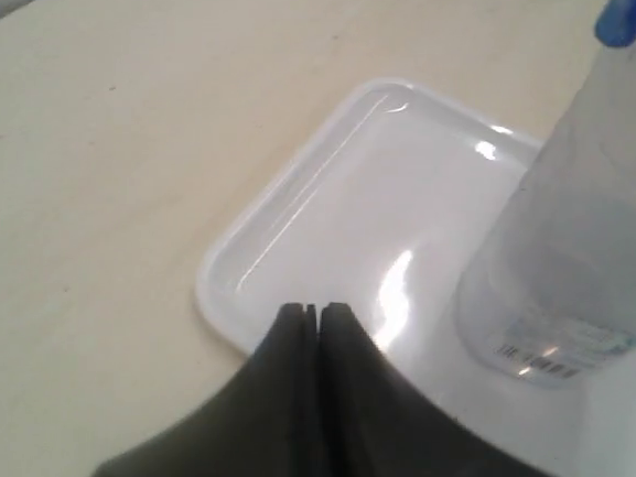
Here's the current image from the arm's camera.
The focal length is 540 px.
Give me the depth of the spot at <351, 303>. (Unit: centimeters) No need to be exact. 25
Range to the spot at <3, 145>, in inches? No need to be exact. 11
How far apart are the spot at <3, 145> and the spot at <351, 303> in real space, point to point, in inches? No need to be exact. 8
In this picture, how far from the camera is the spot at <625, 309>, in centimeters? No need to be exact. 17
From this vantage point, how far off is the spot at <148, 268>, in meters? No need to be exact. 0.25
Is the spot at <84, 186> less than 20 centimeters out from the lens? No
